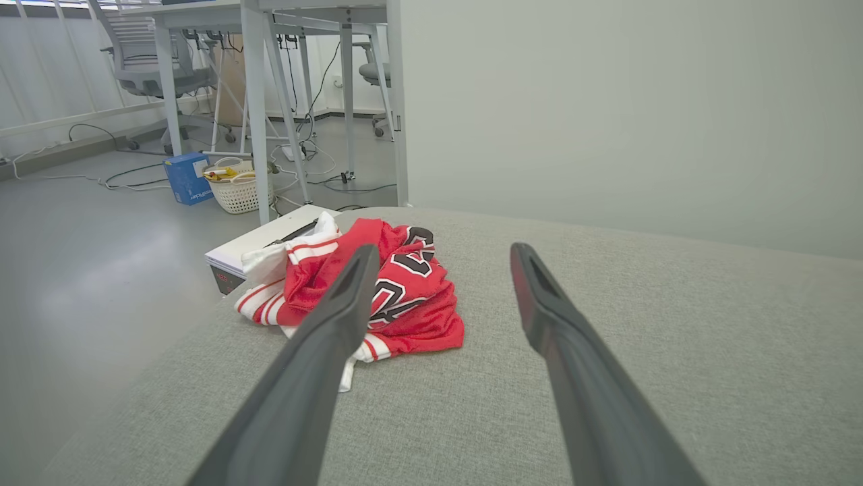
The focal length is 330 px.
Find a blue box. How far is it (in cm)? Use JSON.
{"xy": [184, 166], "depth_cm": 138.6}
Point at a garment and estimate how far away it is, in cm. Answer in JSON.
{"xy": [414, 321], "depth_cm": 27.1}
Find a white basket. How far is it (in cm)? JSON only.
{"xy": [234, 193], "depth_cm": 130.8}
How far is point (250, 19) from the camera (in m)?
0.877
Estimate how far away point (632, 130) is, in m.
0.596
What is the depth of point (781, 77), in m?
0.487
